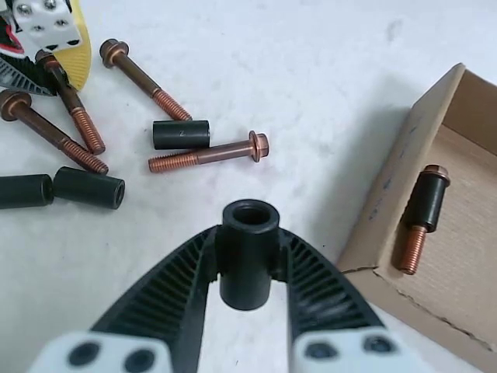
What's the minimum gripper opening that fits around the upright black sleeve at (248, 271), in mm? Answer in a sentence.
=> The upright black sleeve at (248, 271) measures 22 mm across.
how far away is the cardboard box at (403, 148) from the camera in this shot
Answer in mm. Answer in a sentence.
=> In this image, the depth of the cardboard box at (403, 148) is roughly 221 mm.
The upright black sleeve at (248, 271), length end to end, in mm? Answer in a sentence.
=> The real-world length of the upright black sleeve at (248, 271) comes to approximately 42 mm.
